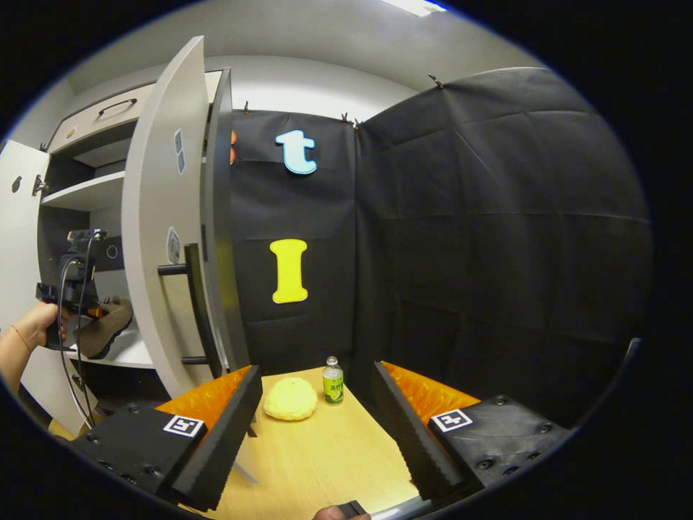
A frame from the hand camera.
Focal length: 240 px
Depth of the dark bar handle at pixel (195, 303) from the viewer?
A: 76 millimeters B: 154 millimeters C: 108 millimeters D: 219 millimeters
B

Depth of the small green bottle at pixel (333, 380) from the viewer?
A: 373 millimeters B: 653 millimeters C: 213 millimeters D: 122 millimeters
B

Depth of the point at (180, 217) from the viewer?
A: 214 millimeters B: 587 millimeters C: 355 millimeters
A

Depth of the point at (364, 376) from the viewer?
A: 3658 millimeters B: 1227 millimeters C: 2119 millimeters D: 711 millimeters
B

Depth of the point at (265, 351) from the viewer?
A: 1026 millimeters B: 547 millimeters
A

Depth of the point at (330, 378) from the viewer?
A: 652 millimeters B: 336 millimeters
A

What depth does the camera see the point at (282, 428) at?
A: 1193 millimeters B: 793 millimeters C: 527 millimeters
C

